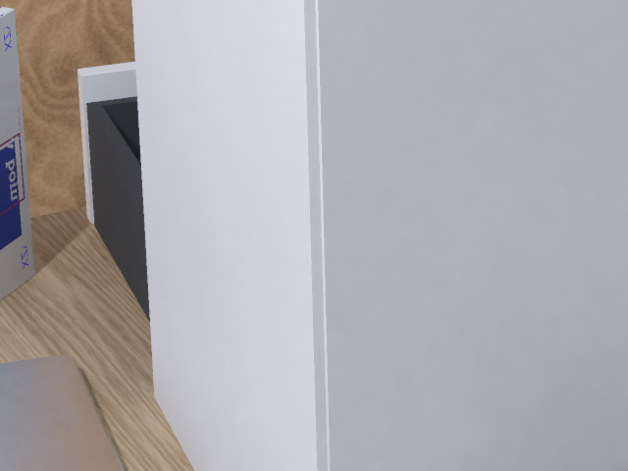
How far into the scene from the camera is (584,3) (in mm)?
1055

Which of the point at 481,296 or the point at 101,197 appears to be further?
the point at 101,197

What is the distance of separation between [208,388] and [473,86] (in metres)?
0.30

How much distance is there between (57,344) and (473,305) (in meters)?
0.46

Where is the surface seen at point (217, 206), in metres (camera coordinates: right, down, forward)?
(-0.046, -0.014, 1.220)

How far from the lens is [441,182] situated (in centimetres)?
106.7

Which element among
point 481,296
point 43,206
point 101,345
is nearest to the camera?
point 481,296

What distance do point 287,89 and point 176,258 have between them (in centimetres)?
27.8

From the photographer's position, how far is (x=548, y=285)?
1102 millimetres

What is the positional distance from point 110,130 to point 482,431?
1.632ft

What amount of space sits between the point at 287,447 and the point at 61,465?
22.7 cm

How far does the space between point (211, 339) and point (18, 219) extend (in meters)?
0.32

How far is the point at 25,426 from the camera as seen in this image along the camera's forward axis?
4.542ft

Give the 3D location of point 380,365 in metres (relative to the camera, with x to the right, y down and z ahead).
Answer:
(0.028, 0.055, 1.093)

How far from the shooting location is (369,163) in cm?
105.4

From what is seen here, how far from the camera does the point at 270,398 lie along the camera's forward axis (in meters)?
1.17

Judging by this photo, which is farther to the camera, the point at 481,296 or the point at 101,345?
the point at 101,345

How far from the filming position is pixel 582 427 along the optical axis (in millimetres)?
1136

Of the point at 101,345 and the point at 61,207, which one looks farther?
the point at 61,207

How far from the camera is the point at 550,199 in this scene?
1.09m

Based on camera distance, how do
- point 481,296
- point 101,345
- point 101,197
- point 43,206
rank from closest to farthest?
point 481,296
point 101,345
point 101,197
point 43,206

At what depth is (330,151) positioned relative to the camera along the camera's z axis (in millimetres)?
1047

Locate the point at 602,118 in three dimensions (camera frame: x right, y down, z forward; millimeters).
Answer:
(121, -49, 1078)
